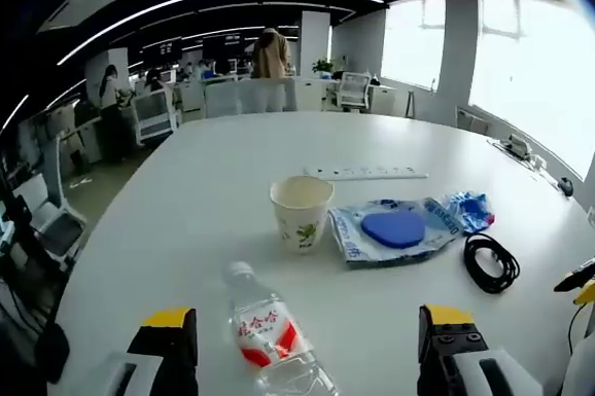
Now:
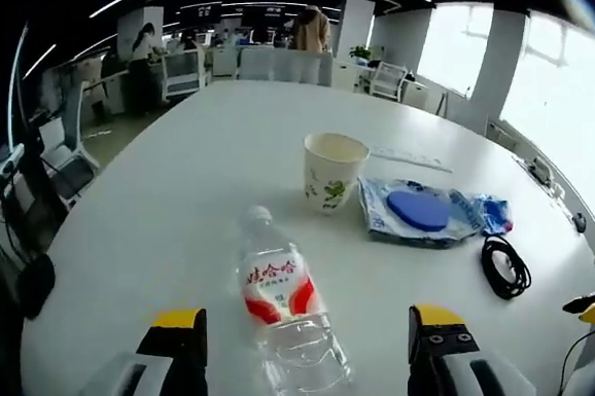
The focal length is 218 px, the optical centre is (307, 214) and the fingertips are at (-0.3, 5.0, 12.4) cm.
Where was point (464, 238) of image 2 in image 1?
[444, 245]
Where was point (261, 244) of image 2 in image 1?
[246, 298]
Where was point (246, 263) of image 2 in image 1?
[235, 317]
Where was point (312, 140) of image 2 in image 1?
[277, 189]
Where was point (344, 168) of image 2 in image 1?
[310, 212]
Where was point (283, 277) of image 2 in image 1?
[268, 326]
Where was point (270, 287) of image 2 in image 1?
[258, 337]
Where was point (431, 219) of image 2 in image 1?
[408, 235]
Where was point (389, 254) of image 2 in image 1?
[369, 279]
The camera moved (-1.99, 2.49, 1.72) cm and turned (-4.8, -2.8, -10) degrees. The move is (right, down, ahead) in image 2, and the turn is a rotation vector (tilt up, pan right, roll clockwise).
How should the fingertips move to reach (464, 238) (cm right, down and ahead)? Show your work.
In image 1: (444, 245)
Lens distortion: too large to triangulate
Depth ≈ 24.9 cm
Right of the camera ≈ 22.3 cm
Down from the camera ≈ 3.4 cm
Offset = (right, down, depth) − fingertips = (22.3, 3.4, 24.9) − (-0.3, 5.0, 12.4) = (22.6, -1.6, 12.5) cm
Between the fingers? no
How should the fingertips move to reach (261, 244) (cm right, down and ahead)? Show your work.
In image 1: (246, 298)
Lens distortion: too large to triangulate
Depth ≈ 16.1 cm
Right of the camera = (x − centre x) × depth ÷ focal length = (261 − 307) × 16.1 ÷ 218 = -3.4 cm
Down from the camera = (y − centre y) × depth ÷ focal length = (244 − 214) × 16.1 ÷ 218 = 2.2 cm
Offset = (right, down, depth) − fingertips = (-3.4, 2.2, 16.1) − (-0.3, 5.0, 12.4) = (-3.1, -2.8, 3.7) cm
Between the fingers? no
